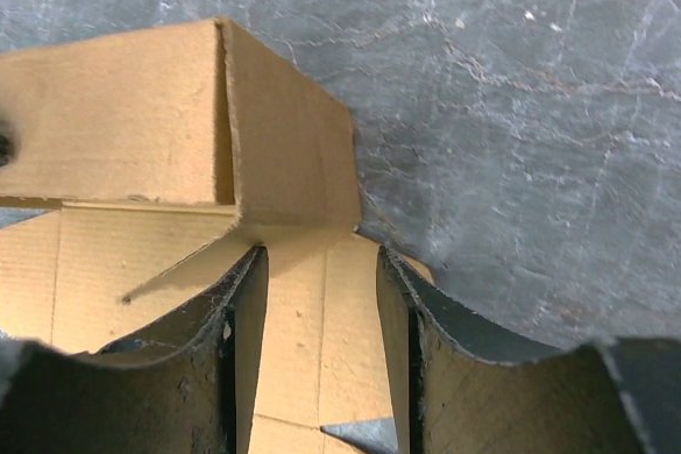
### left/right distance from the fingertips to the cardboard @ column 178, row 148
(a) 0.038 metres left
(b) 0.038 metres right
(a) 0.038 metres left

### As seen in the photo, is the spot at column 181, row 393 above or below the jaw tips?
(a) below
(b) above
(a) below

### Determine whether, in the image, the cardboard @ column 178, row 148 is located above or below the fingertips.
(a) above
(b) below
(a) above

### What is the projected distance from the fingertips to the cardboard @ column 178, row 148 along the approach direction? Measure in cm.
0.9 centimetres

